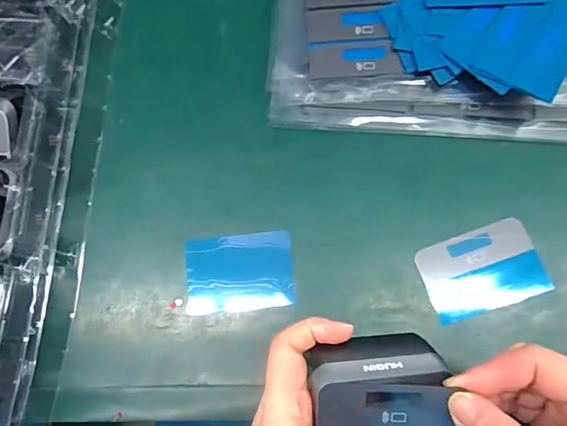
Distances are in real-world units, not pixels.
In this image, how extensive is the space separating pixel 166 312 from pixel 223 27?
21.3cm

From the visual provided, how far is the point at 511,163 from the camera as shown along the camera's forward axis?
31.7 cm

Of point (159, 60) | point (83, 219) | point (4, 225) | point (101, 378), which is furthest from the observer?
point (159, 60)

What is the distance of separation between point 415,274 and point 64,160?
0.243 m

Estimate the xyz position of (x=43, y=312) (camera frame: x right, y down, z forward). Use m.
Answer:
(-0.153, 0.064, 0.270)

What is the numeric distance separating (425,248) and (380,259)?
2.9cm

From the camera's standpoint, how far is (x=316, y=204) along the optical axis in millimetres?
316

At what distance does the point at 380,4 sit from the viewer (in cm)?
32.8

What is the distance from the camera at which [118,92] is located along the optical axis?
344 mm

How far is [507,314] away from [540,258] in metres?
0.041

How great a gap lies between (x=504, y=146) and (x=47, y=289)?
1.020 feet

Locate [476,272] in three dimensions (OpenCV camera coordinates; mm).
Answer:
(119, 40, 298)

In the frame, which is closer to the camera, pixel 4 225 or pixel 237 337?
pixel 4 225

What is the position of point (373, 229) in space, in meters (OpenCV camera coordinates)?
(0.057, 0.013, 0.310)

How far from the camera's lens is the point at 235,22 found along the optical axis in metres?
0.357

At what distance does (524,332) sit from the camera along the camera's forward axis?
0.940 ft

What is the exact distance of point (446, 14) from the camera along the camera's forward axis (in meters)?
0.319

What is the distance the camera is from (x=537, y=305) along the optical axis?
0.952 ft

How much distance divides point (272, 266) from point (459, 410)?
14.2 centimetres

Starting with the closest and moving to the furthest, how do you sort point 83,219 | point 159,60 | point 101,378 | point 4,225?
point 4,225, point 101,378, point 83,219, point 159,60

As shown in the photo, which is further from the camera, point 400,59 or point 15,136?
point 400,59

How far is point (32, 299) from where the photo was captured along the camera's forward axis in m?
0.255

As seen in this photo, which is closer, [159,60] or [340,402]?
[340,402]
